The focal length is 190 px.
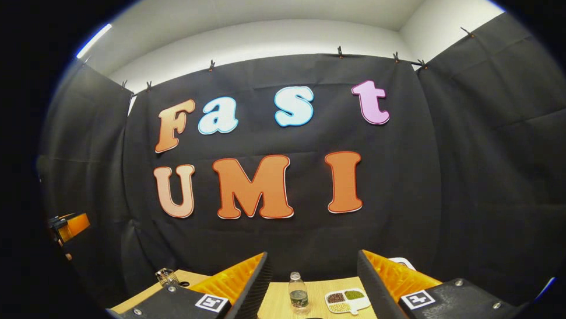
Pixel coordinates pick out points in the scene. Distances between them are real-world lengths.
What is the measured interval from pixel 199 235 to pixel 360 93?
1.144 meters

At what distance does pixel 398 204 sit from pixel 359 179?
23.8cm

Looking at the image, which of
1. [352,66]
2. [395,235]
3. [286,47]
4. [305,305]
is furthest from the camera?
[286,47]

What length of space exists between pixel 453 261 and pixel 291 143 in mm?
1028

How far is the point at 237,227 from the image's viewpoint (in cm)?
78.4

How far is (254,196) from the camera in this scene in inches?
31.20

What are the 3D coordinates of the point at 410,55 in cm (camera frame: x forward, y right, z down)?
(100.0, 93.7, -96.7)

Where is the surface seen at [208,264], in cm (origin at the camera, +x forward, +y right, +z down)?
(76.4, -40.9, 58.7)

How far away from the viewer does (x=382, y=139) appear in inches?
31.08

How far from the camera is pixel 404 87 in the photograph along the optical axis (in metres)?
0.831

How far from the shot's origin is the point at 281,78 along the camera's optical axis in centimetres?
90.0

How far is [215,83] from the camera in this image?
954 mm

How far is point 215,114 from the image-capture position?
2.921ft

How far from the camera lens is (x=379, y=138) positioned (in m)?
0.793

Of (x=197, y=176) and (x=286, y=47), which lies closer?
(x=197, y=176)

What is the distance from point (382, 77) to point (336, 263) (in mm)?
1130

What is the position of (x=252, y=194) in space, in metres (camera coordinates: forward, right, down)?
(0.795, -0.137, 0.171)

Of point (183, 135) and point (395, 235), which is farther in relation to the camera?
point (183, 135)

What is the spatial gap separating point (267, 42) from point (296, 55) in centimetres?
43.9

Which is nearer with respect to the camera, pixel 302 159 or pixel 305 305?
pixel 305 305

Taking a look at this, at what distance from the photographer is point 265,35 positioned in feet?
3.858

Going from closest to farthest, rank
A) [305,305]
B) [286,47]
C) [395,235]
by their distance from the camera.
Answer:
1. [305,305]
2. [395,235]
3. [286,47]

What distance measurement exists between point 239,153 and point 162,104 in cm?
71.0
